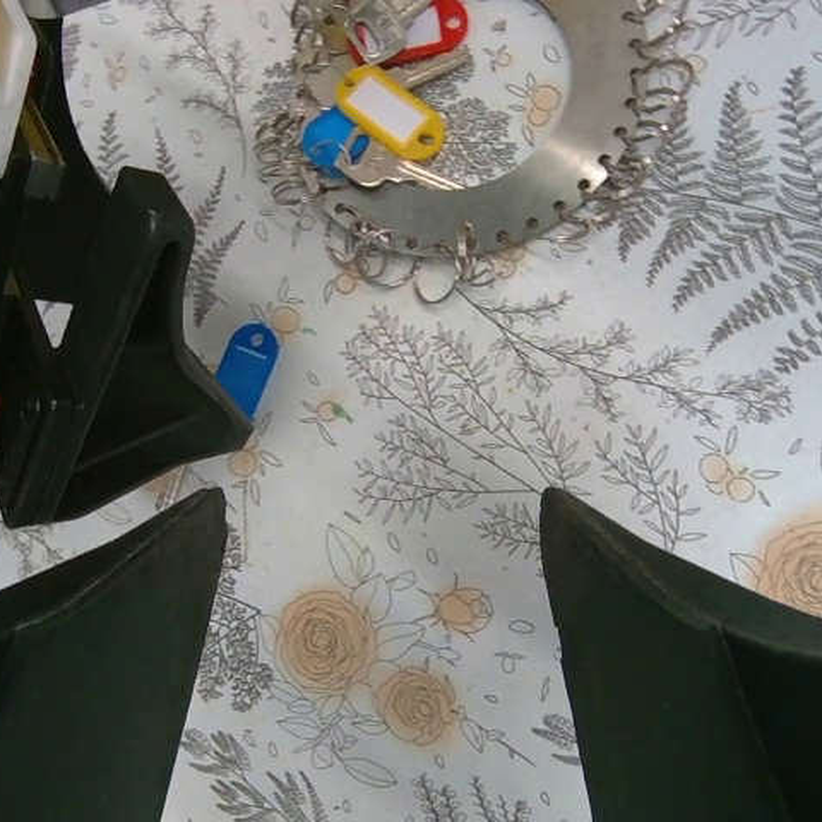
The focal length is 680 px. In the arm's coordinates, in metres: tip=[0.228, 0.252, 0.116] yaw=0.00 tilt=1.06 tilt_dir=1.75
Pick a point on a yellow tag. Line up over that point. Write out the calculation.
Yellow tag: pixel (372, 98)
Going straight down, the gripper lands at: (468, 512)
Error right in the image ≈ -0.031 m
Error up in the image ≈ 0.160 m
Image right, in the arm's axes = (cos(yaw), sin(yaw)) = (cos(0.00), sin(0.00)) = (1.000, 0.000)
Image up, in the arm's axes = (-sin(yaw), cos(yaw)) = (0.000, 1.000)
Move = error right · image right + error up · image up = -0.031 · (1.000, 0.000) + 0.160 · (0.000, 1.000) = (-0.031, 0.160) m
New position = tip + move = (0.228, 0.252) + (-0.031, 0.160) = (0.197, 0.412) m
Length of the move = √((-0.031)² + 0.160²) = 0.163 m
Lined up before moving (within 0.02 m)? 0.163 ≥ 0.02, so no
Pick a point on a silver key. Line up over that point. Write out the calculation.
Silver key: pixel (379, 166)
Going straight down, the gripper lands at: (468, 512)
Error right in the image ≈ -0.030 m
Error up in the image ≈ 0.133 m
Image right, in the arm's axes = (cos(yaw), sin(yaw)) = (cos(0.00), sin(0.00)) = (1.000, 0.000)
Image up, in the arm's axes = (-sin(yaw), cos(yaw)) = (0.000, 1.000)
Move = error right · image right + error up · image up = -0.030 · (1.000, 0.000) + 0.133 · (0.000, 1.000) = (-0.030, 0.133) m
New position = tip + move = (0.228, 0.252) + (-0.030, 0.133) = (0.198, 0.385) m
Length of the move = √((-0.030)² + 0.133²) = 0.136 m
Lined up before moving (within 0.02 m)? 0.136 ≥ 0.02, so no
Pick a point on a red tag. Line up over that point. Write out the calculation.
Red tag: pixel (437, 33)
Going straight down, the gripper lands at: (468, 512)
Error right in the image ≈ -0.008 m
Error up in the image ≈ 0.191 m
Image right, in the arm's axes = (cos(yaw), sin(yaw)) = (cos(0.00), sin(0.00)) = (1.000, 0.000)
Image up, in the arm's axes = (-sin(yaw), cos(yaw)) = (0.000, 1.000)
Move = error right · image right + error up · image up = -0.008 · (1.000, 0.000) + 0.191 · (0.000, 1.000) = (-0.008, 0.191) m
New position = tip + move = (0.228, 0.252) + (-0.008, 0.191) = (0.220, 0.443) m
Length of the move = √((-0.008)² + 0.191²) = 0.191 m
Lined up before moving (within 0.02 m)? 0.191 ≥ 0.02, so no
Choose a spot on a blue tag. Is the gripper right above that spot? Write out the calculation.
Blue tag: pixel (250, 358)
Going straight down, the gripper lands at: (468, 512)
Error right in the image ≈ -0.088 m
Error up in the image ≈ 0.063 m
Image right, in the arm's axes = (cos(yaw), sin(yaw)) = (cos(0.00), sin(0.00)) = (1.000, 0.000)
Image up, in the arm's axes = (-sin(yaw), cos(yaw)) = (0.000, 1.000)
Move = error right · image right + error up · image up = -0.088 · (1.000, 0.000) + 0.063 · (0.000, 1.000) = (-0.088, 0.063) m
New position = tip + move = (0.228, 0.252) + (-0.088, 0.063) = (0.140, 0.315) m
Length of the move = √((-0.088)² + 0.063²) = 0.108 m
Lined up (within 0.02 m)? 0.108 ≥ 0.02, so no
